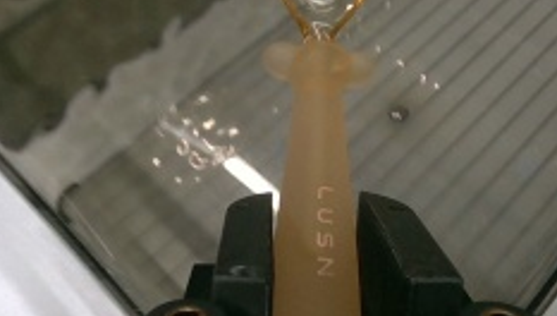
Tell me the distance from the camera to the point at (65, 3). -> Somewhere near 16.8 centimeters.
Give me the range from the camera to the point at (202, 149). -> Looks like 21.7 centimeters.
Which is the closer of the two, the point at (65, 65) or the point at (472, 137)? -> The point at (65, 65) is closer to the camera.
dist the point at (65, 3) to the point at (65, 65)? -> Roughly 2.1 centimeters.
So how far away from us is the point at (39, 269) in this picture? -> The point at (39, 269) sits about 19.3 centimeters away.
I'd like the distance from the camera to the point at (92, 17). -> Close to 17.7 centimeters.
